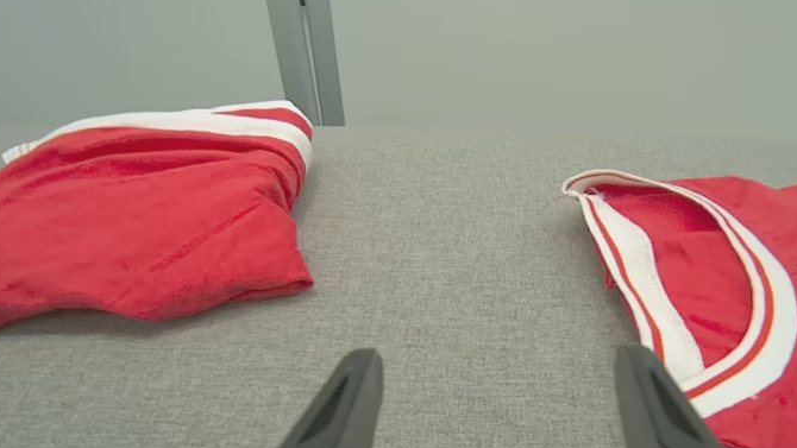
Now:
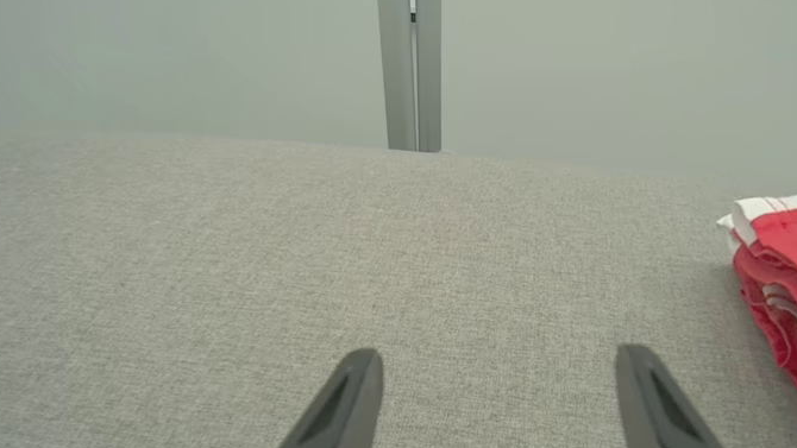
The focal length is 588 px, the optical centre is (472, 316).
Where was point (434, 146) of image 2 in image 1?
[338, 121]
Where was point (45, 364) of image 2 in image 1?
out of view
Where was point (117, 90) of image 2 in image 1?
[3, 91]
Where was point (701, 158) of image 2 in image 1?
[597, 120]
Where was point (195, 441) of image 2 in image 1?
[50, 399]
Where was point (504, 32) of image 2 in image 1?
[394, 7]
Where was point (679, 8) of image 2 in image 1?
out of view
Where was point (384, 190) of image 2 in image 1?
hidden
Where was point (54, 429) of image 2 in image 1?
out of view
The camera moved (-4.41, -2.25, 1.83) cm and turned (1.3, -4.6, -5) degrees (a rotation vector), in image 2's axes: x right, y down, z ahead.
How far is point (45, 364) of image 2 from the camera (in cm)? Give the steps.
Same point in image 1: out of view, so can't triangulate
Estimated depth ≈ 24.3 cm
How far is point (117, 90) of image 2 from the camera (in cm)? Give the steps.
Same point in image 1: (3, 91)
Lens distortion: too large to triangulate
Estimated depth ≈ 79.6 cm
